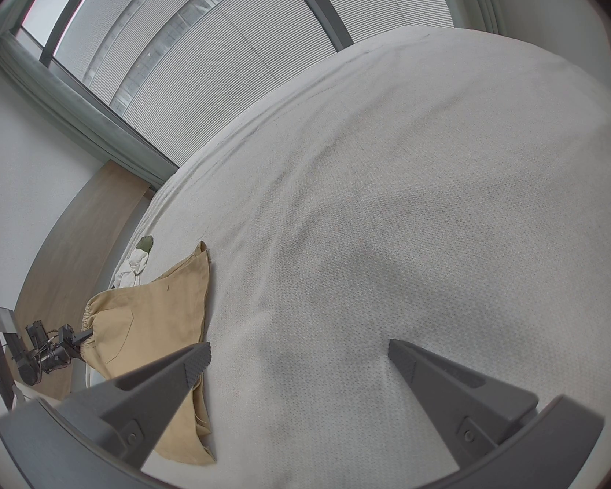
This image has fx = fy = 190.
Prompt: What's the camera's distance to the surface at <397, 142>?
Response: 16.3 cm

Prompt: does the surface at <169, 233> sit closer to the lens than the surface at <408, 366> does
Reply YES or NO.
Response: NO

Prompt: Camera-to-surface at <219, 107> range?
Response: 93.8 cm

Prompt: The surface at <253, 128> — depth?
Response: 47.2 cm

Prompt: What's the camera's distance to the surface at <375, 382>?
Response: 8.4 cm

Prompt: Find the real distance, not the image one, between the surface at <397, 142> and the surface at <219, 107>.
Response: 122.6 cm

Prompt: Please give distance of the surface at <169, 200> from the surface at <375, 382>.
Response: 79.8 cm

